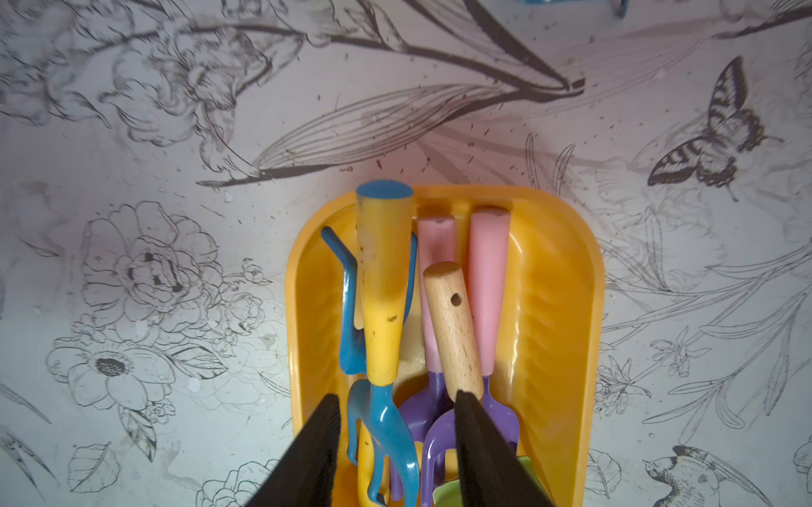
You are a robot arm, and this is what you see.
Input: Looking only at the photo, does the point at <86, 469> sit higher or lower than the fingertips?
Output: lower
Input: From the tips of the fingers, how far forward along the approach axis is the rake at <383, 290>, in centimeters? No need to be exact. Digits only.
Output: 5
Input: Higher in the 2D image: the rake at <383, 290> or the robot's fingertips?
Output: the rake at <383, 290>
